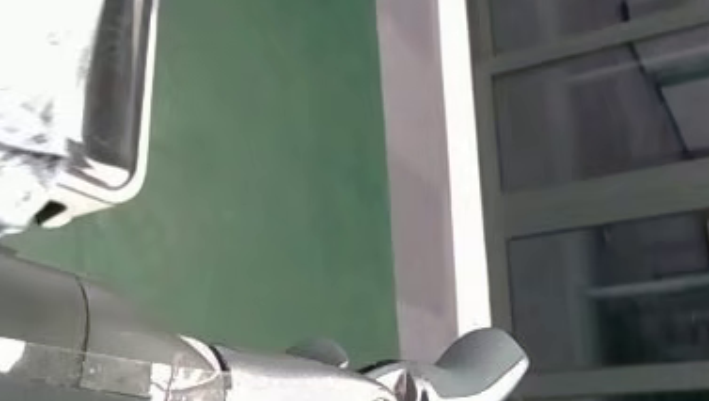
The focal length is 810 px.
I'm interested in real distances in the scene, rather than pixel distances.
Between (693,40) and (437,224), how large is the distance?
3.542 feet

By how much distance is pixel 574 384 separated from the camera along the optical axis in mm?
2545

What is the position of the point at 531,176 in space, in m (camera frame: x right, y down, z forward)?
(0.605, -0.085, 2.823)

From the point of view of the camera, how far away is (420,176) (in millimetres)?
2385

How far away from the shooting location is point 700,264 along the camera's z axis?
8.180 feet

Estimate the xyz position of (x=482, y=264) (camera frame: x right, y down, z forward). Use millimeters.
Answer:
(393, 198, 2541)

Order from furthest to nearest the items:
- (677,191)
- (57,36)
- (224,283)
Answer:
(677,191) → (224,283) → (57,36)

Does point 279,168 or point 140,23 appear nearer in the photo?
point 140,23

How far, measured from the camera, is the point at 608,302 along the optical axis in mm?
2588

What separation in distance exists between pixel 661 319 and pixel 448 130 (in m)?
0.865

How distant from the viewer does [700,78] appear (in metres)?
2.660

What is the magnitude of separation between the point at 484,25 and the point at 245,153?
99.58 inches

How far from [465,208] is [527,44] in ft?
2.461

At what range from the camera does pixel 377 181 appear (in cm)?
66.6

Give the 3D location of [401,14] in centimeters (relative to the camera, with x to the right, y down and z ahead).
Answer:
(14.1, -56.7, 246.7)

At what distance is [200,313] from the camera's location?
0.463 metres

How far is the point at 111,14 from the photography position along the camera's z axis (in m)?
0.315

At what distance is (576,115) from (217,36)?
2441 millimetres

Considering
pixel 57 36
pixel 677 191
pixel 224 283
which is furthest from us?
pixel 677 191

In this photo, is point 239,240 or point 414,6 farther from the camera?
point 414,6

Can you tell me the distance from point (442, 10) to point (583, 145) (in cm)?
66.0

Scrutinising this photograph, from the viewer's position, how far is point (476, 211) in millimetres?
2584

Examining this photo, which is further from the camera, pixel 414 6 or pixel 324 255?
pixel 414 6
